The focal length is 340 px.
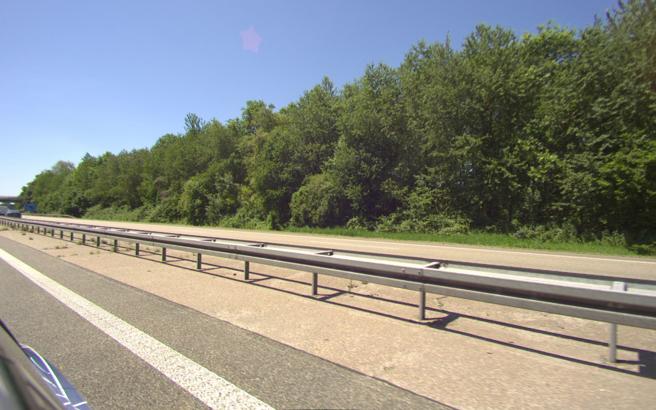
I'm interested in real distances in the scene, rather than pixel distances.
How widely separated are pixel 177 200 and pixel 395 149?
39922 millimetres

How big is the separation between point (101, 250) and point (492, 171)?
973 inches

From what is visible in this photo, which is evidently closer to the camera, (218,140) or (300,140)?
(300,140)

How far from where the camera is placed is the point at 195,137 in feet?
191

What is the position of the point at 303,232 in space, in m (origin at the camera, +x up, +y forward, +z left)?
(-2.69, 33.25, 1.85)

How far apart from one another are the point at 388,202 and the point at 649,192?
18.0 meters

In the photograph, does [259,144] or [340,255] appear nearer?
[340,255]

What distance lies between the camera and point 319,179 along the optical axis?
33.6 metres

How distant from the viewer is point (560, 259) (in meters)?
13.7

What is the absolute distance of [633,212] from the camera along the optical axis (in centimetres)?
2134

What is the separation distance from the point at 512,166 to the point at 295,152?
21.5 m

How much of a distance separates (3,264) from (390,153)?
27.9 m

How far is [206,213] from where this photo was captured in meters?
50.8

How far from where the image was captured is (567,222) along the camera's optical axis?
22.8 metres

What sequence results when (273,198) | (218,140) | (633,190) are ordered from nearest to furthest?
(633,190), (273,198), (218,140)

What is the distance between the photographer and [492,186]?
24.2m

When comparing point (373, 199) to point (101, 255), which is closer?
point (101, 255)

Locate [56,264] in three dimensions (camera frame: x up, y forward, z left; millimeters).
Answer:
(-1595, 9222, 7218)

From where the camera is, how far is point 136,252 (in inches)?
466

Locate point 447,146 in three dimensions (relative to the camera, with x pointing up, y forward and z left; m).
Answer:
(4.64, 28.14, -10.25)

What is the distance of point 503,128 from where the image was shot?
2720cm

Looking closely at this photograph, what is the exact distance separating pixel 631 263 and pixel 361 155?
69.4 ft

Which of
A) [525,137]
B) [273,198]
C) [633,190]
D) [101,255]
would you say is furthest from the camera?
[273,198]
